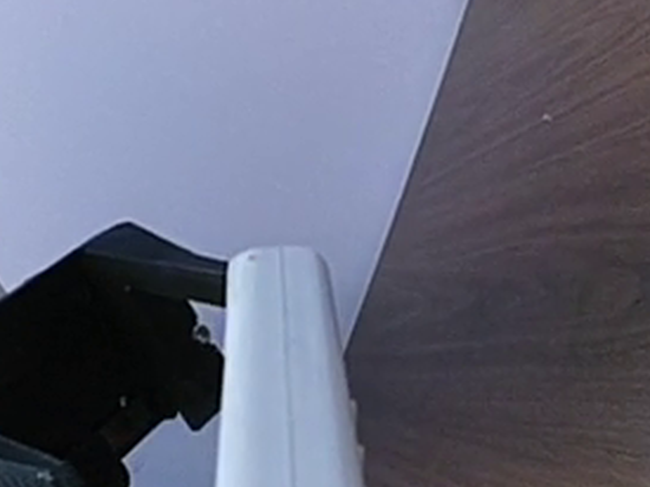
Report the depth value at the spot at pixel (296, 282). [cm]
12.3cm
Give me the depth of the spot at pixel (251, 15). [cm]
86.7cm
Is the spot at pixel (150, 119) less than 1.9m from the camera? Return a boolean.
true
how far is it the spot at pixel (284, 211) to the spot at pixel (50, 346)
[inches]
24.8in
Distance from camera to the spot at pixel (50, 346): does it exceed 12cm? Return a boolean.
true
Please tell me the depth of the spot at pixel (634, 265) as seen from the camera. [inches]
15.2in
